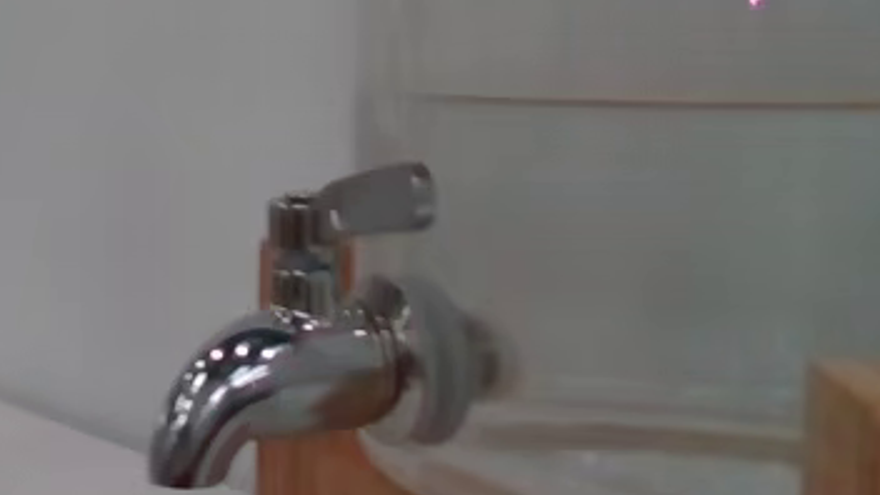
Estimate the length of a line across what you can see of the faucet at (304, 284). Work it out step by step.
Actual span ≈ 4.4 cm
Endpoints: (287, 196), (332, 429)
Span in pixels = √((332 - 287)² + (429 - 196)²) = 237 px
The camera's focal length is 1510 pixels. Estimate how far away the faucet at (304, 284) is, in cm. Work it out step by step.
Distance = focal length · actual span / span in pixels = 1510 · 4.4 / 237 = 28.0 cm
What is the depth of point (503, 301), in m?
0.287
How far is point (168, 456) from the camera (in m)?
0.274
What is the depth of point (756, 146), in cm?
27.0
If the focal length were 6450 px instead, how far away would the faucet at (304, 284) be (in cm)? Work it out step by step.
Distance = focal length · actual span / span in pixels = 6450 · 4.4 / 237 = 119.7 cm
